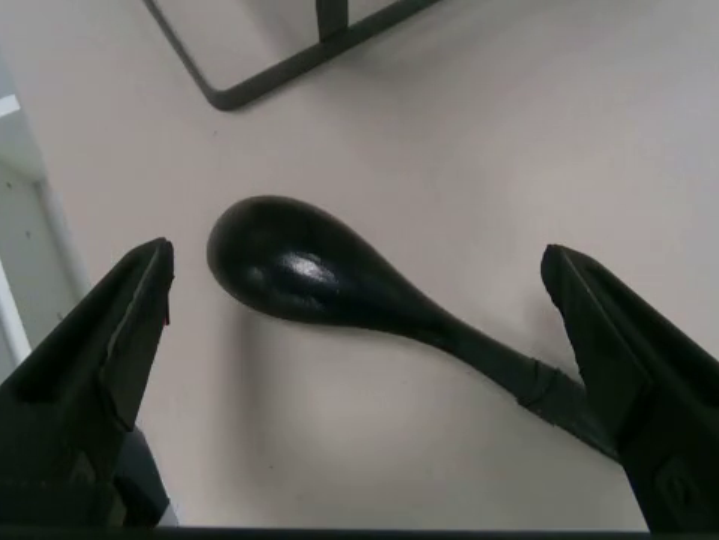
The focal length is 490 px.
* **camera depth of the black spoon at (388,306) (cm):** 16.2
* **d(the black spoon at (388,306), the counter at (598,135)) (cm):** 13.4
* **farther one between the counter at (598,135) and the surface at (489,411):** counter at (598,135)
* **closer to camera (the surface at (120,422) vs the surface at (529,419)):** surface at (120,422)
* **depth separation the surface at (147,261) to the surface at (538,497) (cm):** 7.7
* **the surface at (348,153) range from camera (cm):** 19.8
